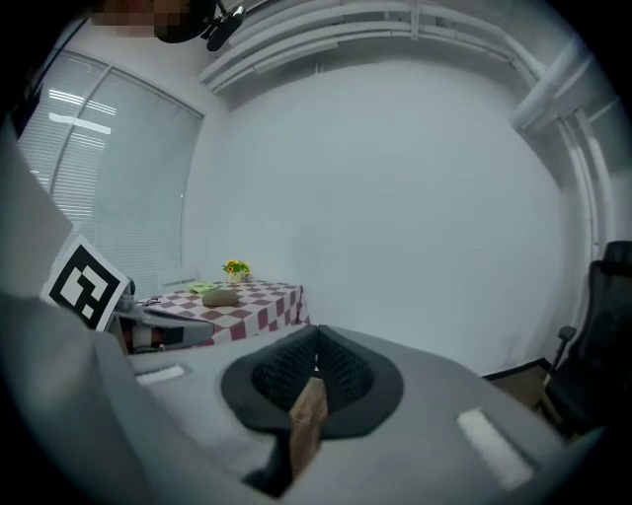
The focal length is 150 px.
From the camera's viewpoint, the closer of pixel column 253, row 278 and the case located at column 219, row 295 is the case located at column 219, row 295.
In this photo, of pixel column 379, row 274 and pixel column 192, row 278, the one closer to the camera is pixel column 379, row 274.
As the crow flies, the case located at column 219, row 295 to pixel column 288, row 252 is 50.4 cm.
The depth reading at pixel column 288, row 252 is 97.1 cm.
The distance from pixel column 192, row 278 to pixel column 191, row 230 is 42.8 cm.
